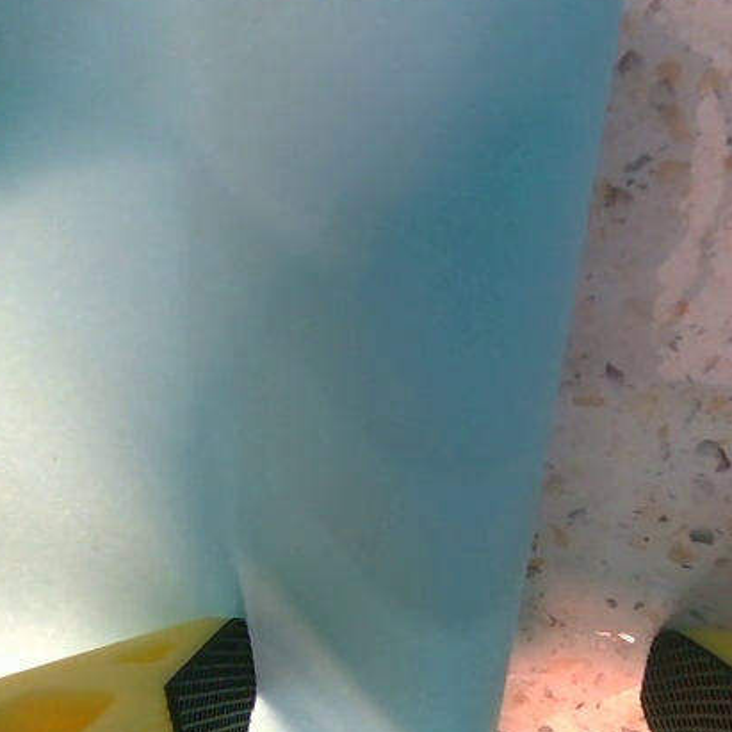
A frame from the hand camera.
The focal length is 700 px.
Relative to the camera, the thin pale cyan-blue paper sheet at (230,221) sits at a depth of 7.6 cm.
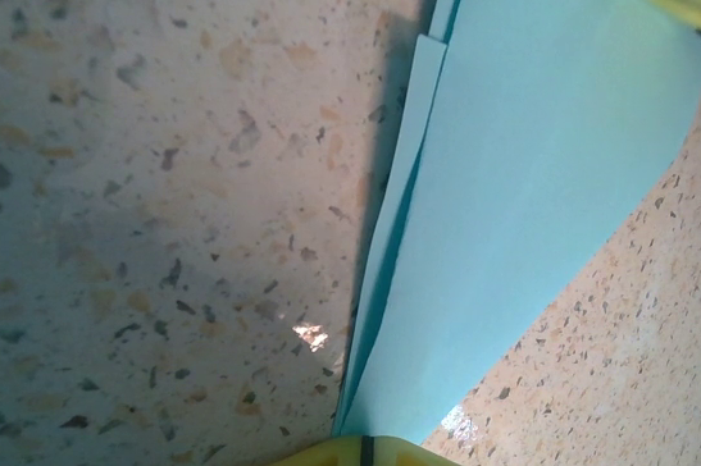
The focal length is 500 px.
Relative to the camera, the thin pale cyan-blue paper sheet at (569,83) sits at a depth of 9.8 cm.
